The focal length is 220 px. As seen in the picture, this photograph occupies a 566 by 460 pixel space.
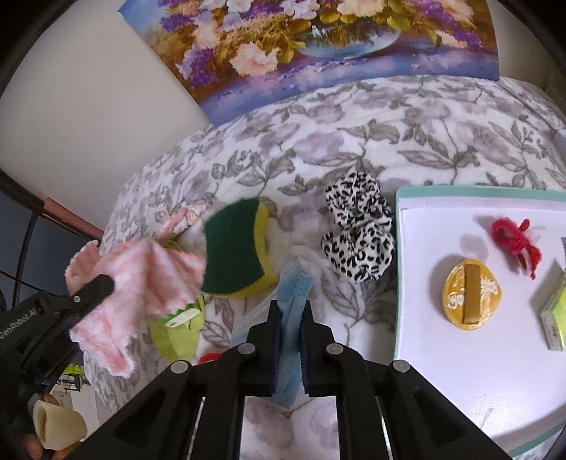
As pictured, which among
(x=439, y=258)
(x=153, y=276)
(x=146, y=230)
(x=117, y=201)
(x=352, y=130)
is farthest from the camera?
(x=117, y=201)

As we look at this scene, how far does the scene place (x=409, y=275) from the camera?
0.506 feet

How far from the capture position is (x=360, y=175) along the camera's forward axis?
0.173 metres

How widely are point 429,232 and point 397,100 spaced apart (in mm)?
201

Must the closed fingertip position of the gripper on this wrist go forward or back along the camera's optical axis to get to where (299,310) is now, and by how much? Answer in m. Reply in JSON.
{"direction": "back", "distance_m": 0.020}

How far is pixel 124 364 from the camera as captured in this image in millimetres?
99

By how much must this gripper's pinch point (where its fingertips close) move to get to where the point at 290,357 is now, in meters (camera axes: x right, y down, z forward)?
(0.001, 0.019, -0.027)

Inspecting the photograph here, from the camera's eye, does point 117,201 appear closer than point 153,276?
No

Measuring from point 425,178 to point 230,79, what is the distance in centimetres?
35.5

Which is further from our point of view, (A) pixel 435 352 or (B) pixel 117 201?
(B) pixel 117 201

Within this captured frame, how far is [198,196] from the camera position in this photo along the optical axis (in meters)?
0.318

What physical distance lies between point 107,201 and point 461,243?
120.6cm

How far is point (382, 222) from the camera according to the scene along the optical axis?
0.150 meters

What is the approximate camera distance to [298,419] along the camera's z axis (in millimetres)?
149

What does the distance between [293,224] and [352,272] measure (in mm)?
98

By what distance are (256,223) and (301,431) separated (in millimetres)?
202

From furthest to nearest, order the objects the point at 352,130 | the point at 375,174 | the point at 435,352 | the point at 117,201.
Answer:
1. the point at 117,201
2. the point at 352,130
3. the point at 375,174
4. the point at 435,352

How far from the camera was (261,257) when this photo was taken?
20.0 centimetres

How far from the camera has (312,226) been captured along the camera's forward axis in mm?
210

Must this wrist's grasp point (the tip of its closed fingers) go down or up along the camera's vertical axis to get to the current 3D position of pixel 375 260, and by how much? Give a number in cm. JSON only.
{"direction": "up", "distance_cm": 2.9}

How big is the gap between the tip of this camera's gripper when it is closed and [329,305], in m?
0.060

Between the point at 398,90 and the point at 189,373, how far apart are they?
374mm

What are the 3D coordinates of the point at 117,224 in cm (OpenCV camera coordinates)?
(-48.3, -7.1, 48.3)

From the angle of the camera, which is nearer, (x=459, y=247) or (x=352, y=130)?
(x=459, y=247)

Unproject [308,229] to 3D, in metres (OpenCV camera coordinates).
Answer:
(0.021, -0.019, 0.211)

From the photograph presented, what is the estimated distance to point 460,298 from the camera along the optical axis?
115 millimetres

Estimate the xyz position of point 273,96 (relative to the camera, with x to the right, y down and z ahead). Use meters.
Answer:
(-0.024, -0.275, 0.320)
